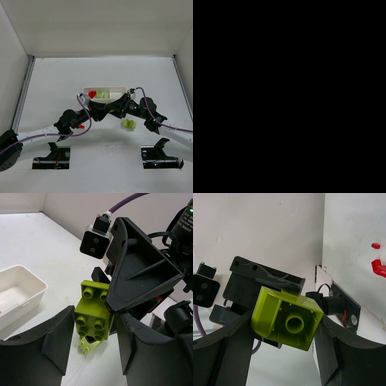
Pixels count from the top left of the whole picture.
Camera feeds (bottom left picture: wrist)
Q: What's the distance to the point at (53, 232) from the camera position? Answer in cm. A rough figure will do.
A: Looks like 70 cm.
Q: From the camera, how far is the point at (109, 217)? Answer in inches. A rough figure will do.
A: Its depth is about 9 in.
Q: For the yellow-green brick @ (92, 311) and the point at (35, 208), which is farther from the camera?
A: Probably the point at (35, 208).
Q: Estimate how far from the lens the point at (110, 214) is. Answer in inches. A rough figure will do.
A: The camera is 9 in from the point at (110, 214).
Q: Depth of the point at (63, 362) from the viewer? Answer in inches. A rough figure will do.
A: Its depth is about 4 in.
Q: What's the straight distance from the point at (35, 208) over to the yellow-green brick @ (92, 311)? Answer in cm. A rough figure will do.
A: They're about 81 cm apart.
